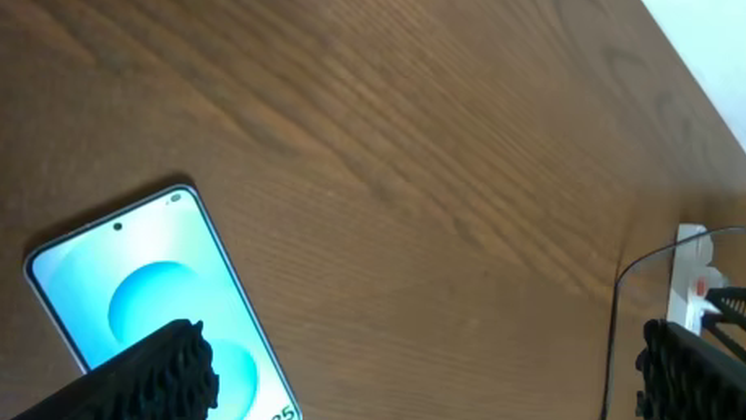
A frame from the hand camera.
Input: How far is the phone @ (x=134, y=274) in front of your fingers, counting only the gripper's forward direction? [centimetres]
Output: 11.0 centimetres
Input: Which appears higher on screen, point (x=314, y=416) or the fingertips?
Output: the fingertips
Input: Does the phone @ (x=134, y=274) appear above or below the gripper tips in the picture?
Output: above
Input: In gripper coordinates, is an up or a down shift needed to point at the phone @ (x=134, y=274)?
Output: down
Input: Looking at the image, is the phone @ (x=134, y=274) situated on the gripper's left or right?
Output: left
